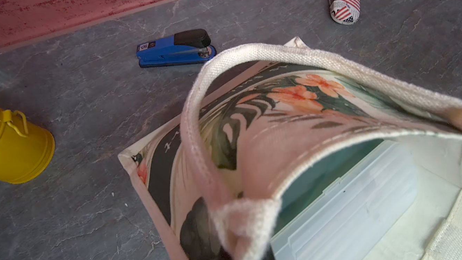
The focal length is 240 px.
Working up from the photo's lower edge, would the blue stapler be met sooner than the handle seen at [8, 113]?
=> no
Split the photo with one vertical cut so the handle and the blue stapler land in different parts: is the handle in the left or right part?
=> left
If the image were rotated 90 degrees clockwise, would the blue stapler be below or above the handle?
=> below
